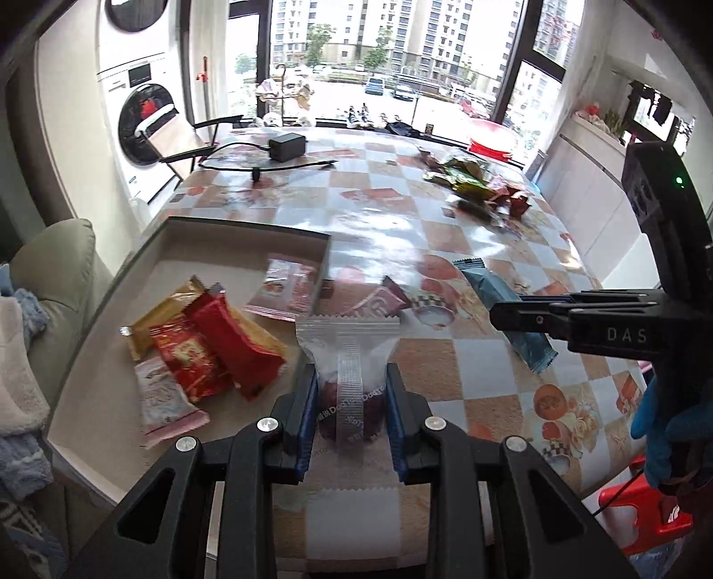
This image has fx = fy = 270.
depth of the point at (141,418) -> 15.9 cm
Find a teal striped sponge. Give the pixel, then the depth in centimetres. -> no teal striped sponge in view
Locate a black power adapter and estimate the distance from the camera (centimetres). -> (287,147), 42.0 cm
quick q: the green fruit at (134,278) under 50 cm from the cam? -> no green fruit visible
